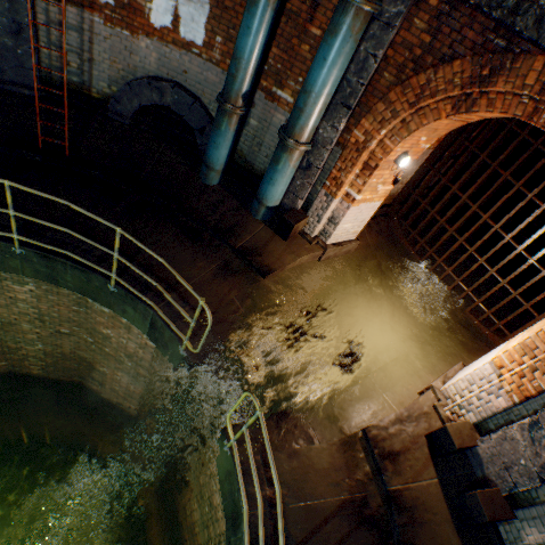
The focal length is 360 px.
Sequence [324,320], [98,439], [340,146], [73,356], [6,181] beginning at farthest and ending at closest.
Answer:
[98,439] > [73,356] > [324,320] > [340,146] > [6,181]

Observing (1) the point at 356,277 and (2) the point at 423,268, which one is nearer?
(1) the point at 356,277

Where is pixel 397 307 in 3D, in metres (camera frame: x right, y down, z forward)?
(2.68, 0.72, 7.80)

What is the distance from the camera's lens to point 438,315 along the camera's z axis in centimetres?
813

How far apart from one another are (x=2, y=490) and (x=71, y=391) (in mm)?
5644

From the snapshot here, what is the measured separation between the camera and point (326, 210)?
22.3ft

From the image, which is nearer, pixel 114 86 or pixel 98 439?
pixel 114 86

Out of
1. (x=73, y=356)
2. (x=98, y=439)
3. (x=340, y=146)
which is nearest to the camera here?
(x=340, y=146)

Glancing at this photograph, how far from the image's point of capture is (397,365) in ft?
21.6

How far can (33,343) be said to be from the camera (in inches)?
311

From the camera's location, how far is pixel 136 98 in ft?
22.5

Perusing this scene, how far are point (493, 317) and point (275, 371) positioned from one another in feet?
17.0

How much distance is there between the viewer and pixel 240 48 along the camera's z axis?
5495 millimetres

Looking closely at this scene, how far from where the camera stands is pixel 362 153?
5.89 m

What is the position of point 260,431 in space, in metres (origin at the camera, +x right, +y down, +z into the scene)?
(-0.15, 2.11, 4.98)

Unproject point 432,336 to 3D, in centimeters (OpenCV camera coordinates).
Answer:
(327, 129, 744)

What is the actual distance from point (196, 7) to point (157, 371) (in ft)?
21.0

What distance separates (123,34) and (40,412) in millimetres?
10124

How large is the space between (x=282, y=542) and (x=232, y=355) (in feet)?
9.71

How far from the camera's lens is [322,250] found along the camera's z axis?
23.9 feet

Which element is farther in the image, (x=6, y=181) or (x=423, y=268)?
(x=423, y=268)

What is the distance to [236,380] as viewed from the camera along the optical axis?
5.68 m

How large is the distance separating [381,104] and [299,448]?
504cm
